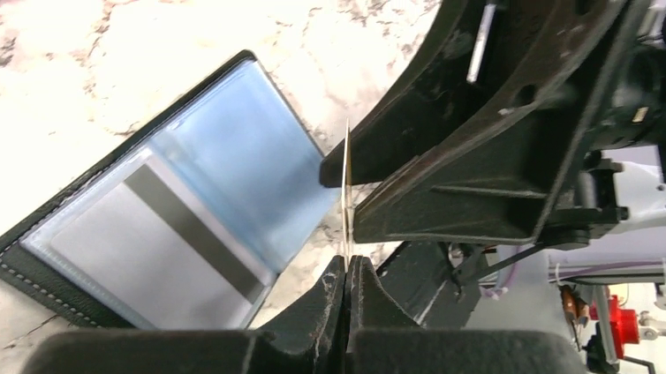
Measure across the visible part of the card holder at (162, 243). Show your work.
Actual span: about 15.1 cm
Edge pixels: (71, 321), (309, 137)
Span in the image = sqrt((309 - 71)^2 + (321 - 137)^2) = 301 px
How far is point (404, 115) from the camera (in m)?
0.182
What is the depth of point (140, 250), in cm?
15.8
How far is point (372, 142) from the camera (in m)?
0.183
